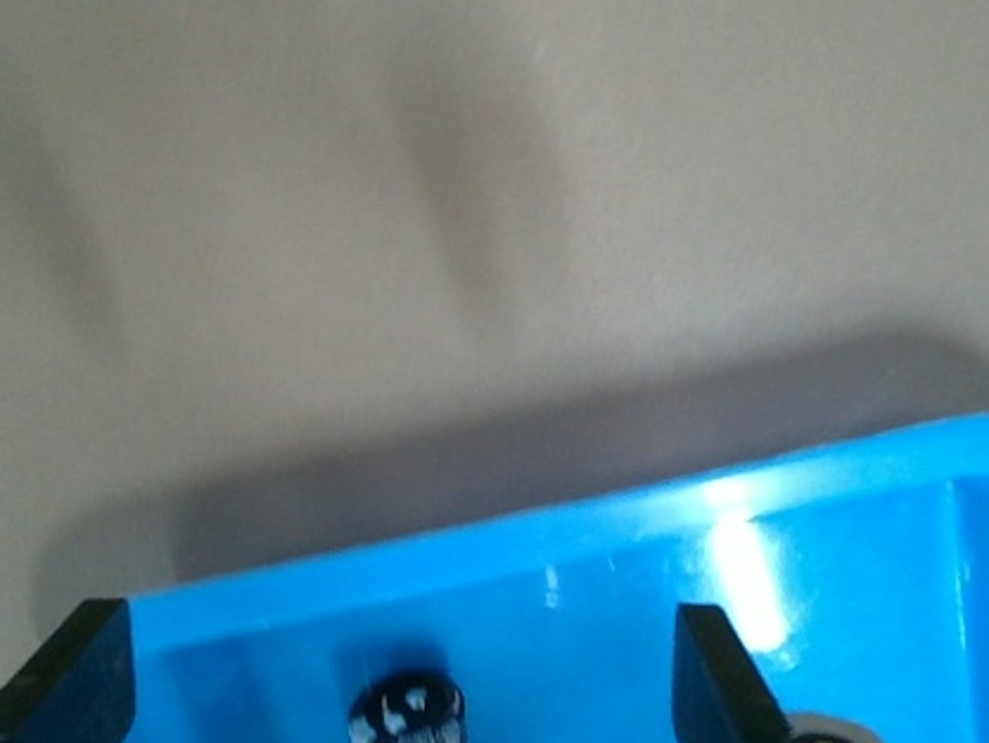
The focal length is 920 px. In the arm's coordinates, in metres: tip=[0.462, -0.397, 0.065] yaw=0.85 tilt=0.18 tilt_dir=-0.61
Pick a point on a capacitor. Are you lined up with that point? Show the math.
Capacitor: at (409, 718)
Where the gripper would land: (409, 534)
Error right in the picture ≈ -0.002 m
Error up in the picture ≈ -0.058 m
Picture right, in the arm's axes = (cos(yaw), sin(yaw)) = (cos(0.85), sin(0.85)) = (0.660, 0.751)
Picture up, in the arm's axes = (-sin(yaw), cos(yaw)) = (-0.751, 0.660)
Move = error right * picture right + error up * picture up = -0.002 * (0.660, 0.751) + (-0.058) * (-0.751, 0.660) = (0.042, -0.040) m
Target = tip + move = (0.462, -0.397) + (0.042, -0.040) = (0.504, -0.437) m
Length of the move = sqrt(0.042^2 + (-0.040)^2) = 0.058 m
Lined up (within 0.02 m)? 0.058 >= 0.02, so no
